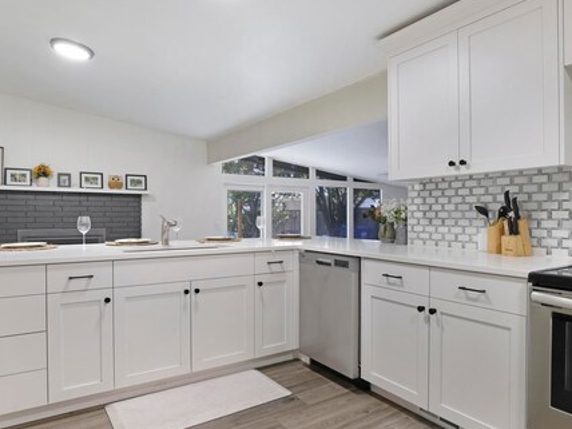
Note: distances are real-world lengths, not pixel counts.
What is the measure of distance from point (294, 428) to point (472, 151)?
5.79 ft

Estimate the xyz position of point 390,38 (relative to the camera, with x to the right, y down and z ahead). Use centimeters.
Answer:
(66, -110, 255)

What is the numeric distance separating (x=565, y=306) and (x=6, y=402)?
8.63ft

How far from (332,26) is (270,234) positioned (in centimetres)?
488

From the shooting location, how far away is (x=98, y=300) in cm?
232

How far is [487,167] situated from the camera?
2.09 meters

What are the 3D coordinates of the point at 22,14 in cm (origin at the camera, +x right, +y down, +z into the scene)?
(-188, -143, 303)

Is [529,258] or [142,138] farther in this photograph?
[142,138]

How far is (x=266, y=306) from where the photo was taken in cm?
292

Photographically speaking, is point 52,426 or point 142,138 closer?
point 52,426

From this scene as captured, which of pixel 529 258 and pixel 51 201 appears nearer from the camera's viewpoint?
pixel 529 258

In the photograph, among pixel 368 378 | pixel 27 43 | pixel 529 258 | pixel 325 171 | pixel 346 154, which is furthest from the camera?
pixel 325 171

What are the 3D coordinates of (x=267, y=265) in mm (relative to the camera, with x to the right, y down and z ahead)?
(-127, 379, 2938)

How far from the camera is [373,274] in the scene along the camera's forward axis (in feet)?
7.74

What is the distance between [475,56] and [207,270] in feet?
6.63

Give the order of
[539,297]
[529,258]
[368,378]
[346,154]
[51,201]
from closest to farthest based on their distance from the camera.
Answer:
[539,297] → [529,258] → [368,378] → [51,201] → [346,154]

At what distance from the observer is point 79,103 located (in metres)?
5.02

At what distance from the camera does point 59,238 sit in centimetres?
507

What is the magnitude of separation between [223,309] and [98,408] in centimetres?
92

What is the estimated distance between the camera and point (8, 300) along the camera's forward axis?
210cm

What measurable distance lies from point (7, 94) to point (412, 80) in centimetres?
480

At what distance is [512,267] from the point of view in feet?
5.49

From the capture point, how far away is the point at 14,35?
3.39 meters
